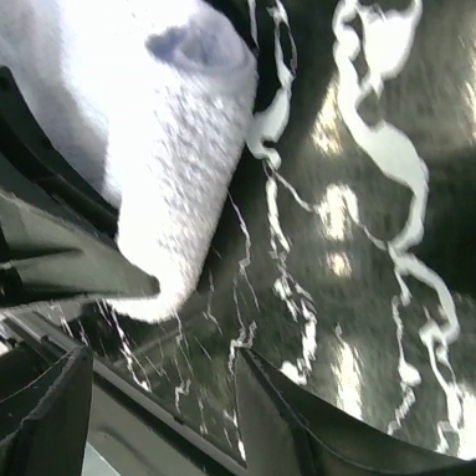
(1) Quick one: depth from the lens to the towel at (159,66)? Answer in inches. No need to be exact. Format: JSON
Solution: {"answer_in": 6}
